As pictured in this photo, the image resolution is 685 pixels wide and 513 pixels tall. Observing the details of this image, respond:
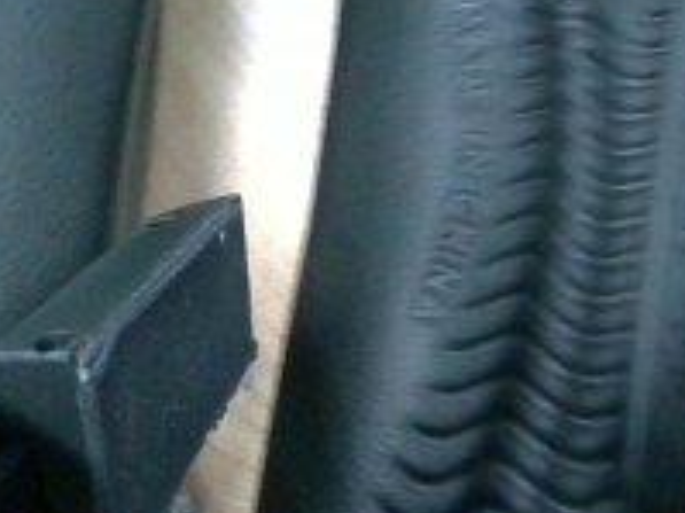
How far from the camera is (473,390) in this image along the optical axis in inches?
4.42

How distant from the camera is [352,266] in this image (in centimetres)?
12.7

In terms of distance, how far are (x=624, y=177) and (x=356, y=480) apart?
2.56 inches

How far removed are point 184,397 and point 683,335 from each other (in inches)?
2.96

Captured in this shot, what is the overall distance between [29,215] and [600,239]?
84 mm

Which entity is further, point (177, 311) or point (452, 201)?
point (452, 201)

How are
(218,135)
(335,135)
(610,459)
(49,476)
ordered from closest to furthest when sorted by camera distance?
(49,476) < (610,459) < (335,135) < (218,135)

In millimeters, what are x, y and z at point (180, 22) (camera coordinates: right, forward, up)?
(-36, 173, 53)

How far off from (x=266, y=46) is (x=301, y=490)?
0.10 m

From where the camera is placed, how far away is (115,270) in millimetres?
82

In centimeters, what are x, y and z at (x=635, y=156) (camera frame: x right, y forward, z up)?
(5.0, 12.2, 1.7)

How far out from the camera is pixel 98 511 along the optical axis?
2.80 inches

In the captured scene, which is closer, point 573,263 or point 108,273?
point 108,273

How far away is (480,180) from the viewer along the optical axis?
121 mm

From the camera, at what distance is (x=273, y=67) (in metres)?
0.17

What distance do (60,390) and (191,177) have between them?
0.311 ft

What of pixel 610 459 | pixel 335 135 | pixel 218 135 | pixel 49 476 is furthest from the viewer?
pixel 218 135

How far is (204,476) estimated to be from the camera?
0.14m

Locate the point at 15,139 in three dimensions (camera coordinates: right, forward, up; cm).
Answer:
(-4.5, 11.3, 1.7)

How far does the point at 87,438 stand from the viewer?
0.07 metres

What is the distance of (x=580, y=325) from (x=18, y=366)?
0.08 metres

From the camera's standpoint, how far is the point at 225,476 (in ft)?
0.44

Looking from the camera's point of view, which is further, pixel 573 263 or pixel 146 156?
pixel 146 156
